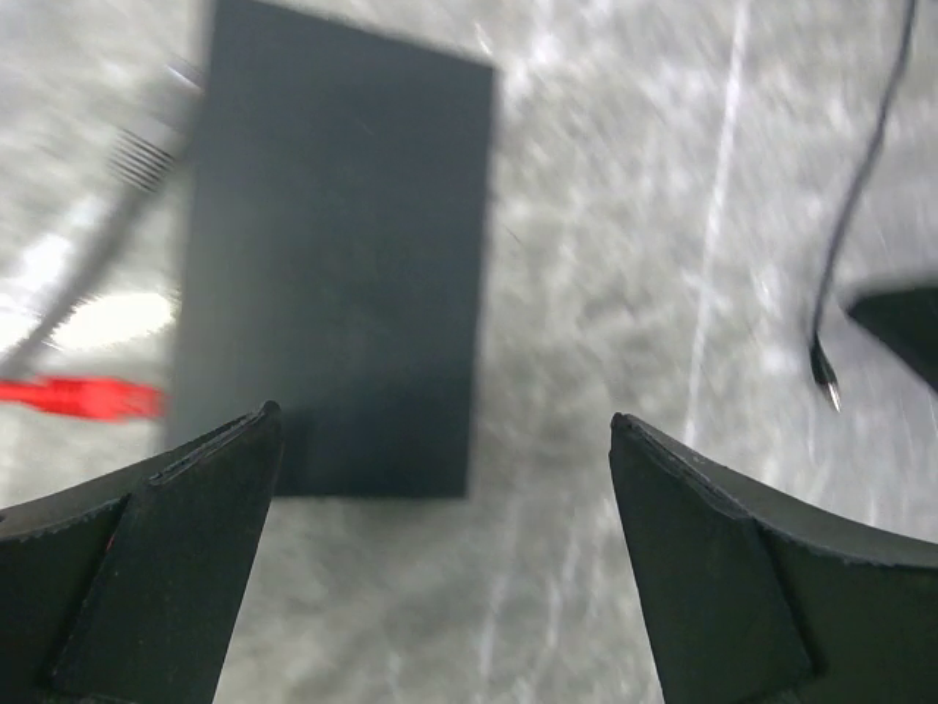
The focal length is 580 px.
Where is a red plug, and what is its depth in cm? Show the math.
Position in the image: (93, 396)
Edges: (81, 377), (81, 417)
Apparent size = 417 - 377 = 40 px
Real size ≈ 1.2 cm
Depth = focal length · real size / apparent size = 580 · 1.2 / 40 = 17.4 cm
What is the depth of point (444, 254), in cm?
19.8
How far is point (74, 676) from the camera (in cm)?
7.4
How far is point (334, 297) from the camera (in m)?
0.185
